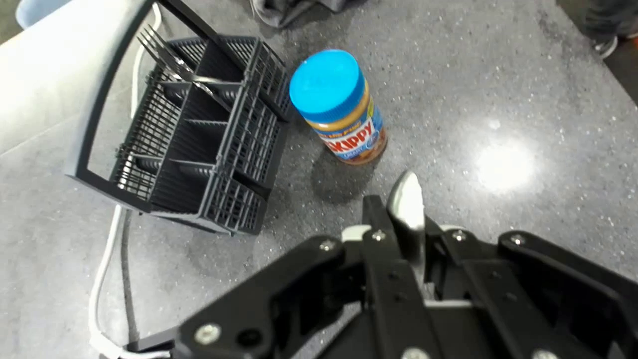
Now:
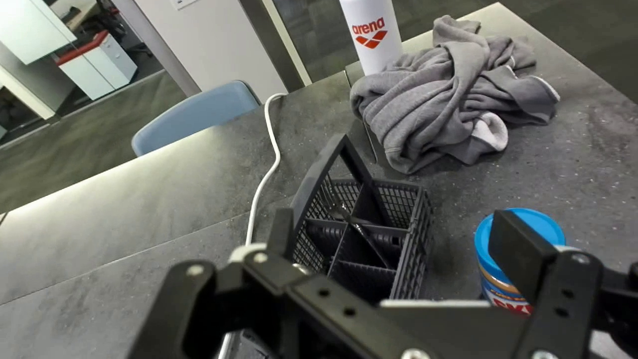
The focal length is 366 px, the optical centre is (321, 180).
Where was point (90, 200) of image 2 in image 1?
out of view
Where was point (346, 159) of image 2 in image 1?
[177, 14]
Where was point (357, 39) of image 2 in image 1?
out of view
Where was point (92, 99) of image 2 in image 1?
out of view
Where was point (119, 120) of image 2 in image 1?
out of view
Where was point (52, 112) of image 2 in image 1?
out of view
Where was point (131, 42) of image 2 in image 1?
out of view
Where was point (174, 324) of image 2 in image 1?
on the gripper
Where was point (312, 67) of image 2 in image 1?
out of view
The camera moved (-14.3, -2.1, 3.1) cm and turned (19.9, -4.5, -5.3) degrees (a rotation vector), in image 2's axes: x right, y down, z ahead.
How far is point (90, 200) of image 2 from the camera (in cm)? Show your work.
In image 1: out of view, so can't triangulate
Depth ≈ 94.4 cm
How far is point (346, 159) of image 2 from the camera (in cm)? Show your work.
In image 1: (177, 14)
Lens distortion: small
Corrected for the turn = (177, 14) rotated by (-19.9, 4.5, 5.3) degrees = (229, 144)
Parallax in x = 229 - 346 = -117 px
Pixels from centre = 229 - 321 = -92 px
Depth = (focal length · move right - pixels from centre · move ahead) / parallax = (366 · (-14.3) - (-92) · 3.1) / (-117) = (-5233.8 - (-285.2)) / (-117) = -4948.6 / (-117) = 42.3 cm
